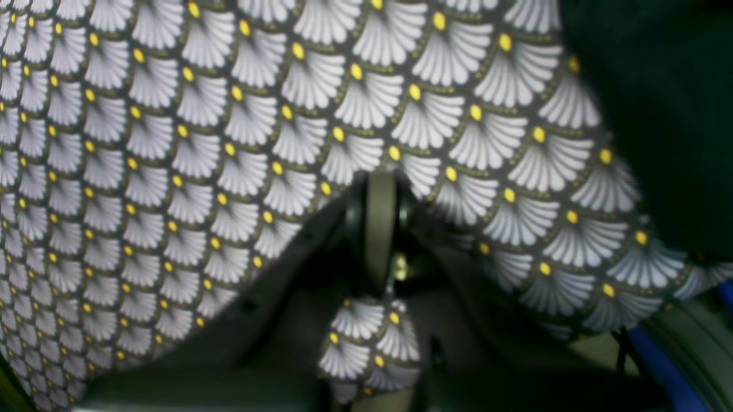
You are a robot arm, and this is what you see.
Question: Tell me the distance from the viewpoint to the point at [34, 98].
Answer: ~17.2 centimeters.

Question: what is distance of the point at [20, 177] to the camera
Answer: ~19.2 centimeters.

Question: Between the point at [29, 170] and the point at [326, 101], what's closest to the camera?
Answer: The point at [326, 101].

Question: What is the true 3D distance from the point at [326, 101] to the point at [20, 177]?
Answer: ~21.0 centimeters.

